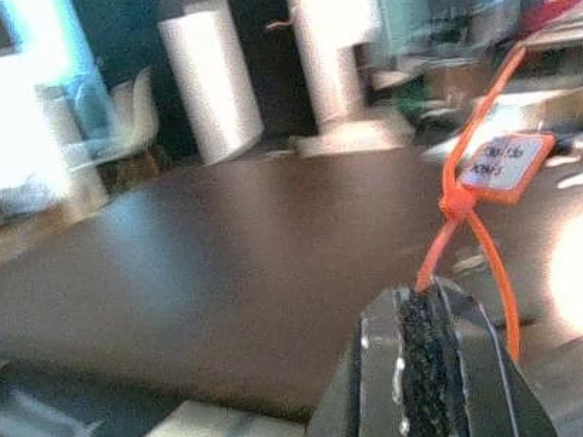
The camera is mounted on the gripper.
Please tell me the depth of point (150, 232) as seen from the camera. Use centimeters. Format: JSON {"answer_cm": 86.9}
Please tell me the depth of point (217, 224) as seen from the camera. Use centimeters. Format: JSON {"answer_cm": 83.2}
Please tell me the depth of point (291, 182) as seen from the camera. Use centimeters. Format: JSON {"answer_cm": 88.9}
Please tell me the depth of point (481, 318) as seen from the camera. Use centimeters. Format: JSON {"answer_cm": 8.3}
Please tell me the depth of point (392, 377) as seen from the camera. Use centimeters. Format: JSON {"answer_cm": 7.9}
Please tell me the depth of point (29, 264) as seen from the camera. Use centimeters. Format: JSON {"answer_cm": 89.6}
